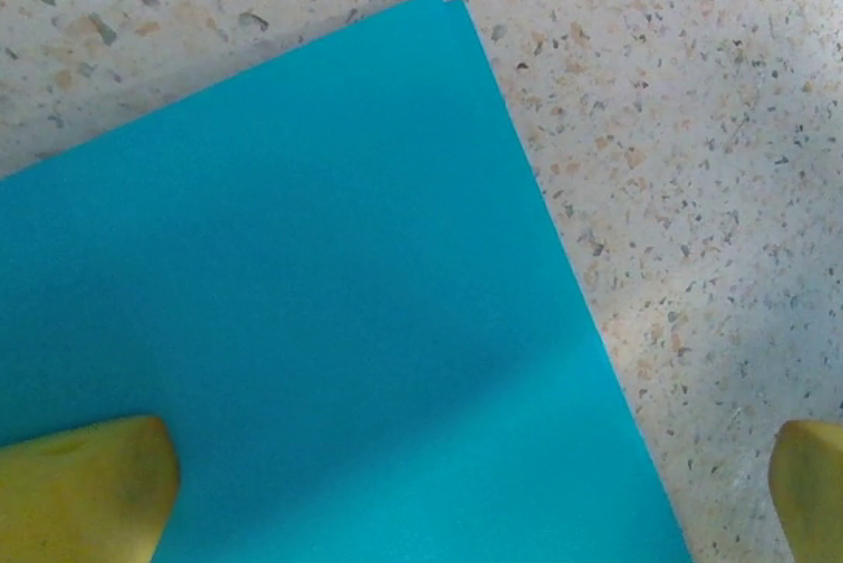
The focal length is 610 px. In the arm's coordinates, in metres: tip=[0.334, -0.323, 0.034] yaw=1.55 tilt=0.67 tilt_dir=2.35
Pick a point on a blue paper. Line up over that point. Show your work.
Blue paper: pixel (306, 265)
Going straight down, the gripper lands at: (411, 413)
Error right in the image ≈ -0.020 m
Error up in the image ≈ 0.028 m
Image right, in the arm's axes = (cos(yaw), sin(yaw)) = (cos(1.55), sin(1.55)) = (0.021, 1.000)
Image up, in the arm's axes = (-sin(yaw), cos(yaw)) = (-1.000, 0.021)
Move = error right × image right + error up × image up = -0.020 × (0.021, 1.000) + 0.028 × (-1.000, 0.021) = (-0.028, -0.019) m
Goal = tip + move = (0.334, -0.323) + (-0.028, -0.019) = (0.306, -0.342) m
Distance to move = √((-0.028)² + (-0.019)²) = 0.034 m
Lined up before the move (within 0.02 m)? 0.034 ≥ 0.02, so no
